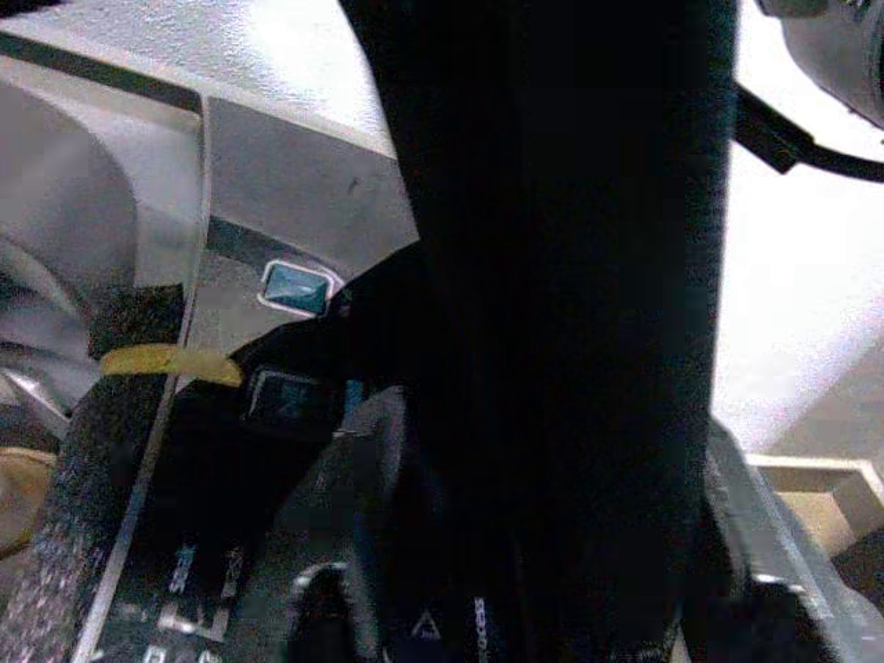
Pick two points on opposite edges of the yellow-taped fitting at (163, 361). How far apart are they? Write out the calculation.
Real size ≈ 3.4 cm
Endpoints: (104, 356), (239, 368)
Size in the image = √((239 - 104)² + (368 - 356)²) = 136 px
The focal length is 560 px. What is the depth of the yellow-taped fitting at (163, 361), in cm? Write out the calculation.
Distance = focal length × real size / size in the image = 560 × 3.4 / 136 = 14.0 cm
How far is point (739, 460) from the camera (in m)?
0.071
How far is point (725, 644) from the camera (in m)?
0.066
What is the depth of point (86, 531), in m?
0.110
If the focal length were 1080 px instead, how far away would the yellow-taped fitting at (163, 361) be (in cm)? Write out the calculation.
Distance = focal length × real size / size in the image = 1080 × 3.4 / 136 = 27.0 cm
